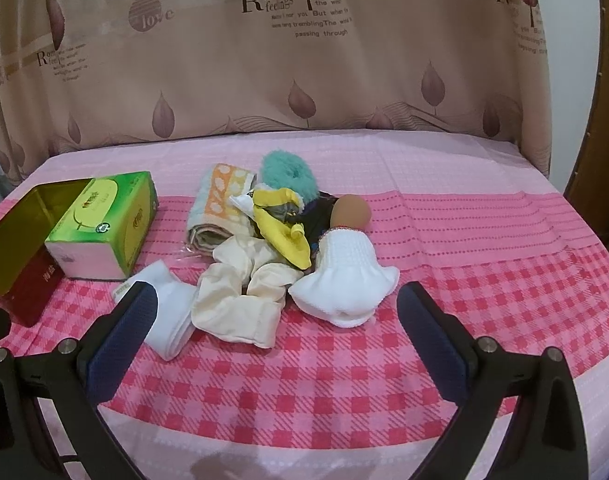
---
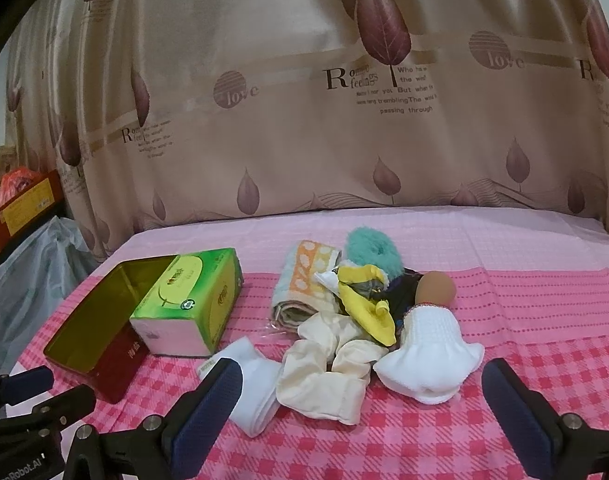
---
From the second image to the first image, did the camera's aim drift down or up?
down
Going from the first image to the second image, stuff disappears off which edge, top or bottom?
bottom
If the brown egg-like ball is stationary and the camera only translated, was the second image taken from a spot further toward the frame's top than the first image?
yes
